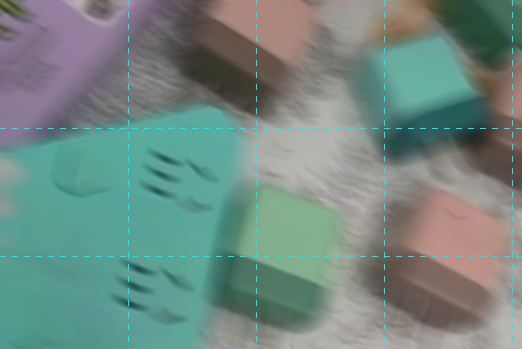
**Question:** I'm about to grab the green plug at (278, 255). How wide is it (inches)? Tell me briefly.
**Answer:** Somewhere near 1.6 inches.

